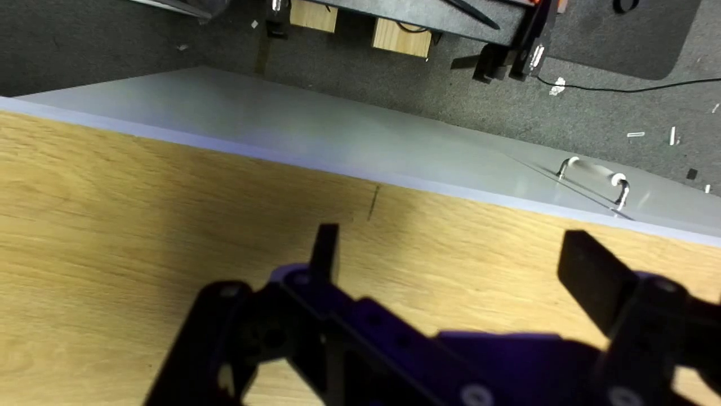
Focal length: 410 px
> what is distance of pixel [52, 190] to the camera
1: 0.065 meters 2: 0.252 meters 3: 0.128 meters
2
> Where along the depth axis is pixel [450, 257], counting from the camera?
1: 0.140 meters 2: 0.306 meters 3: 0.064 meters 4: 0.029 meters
2
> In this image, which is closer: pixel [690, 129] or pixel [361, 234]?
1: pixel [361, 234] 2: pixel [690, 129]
1
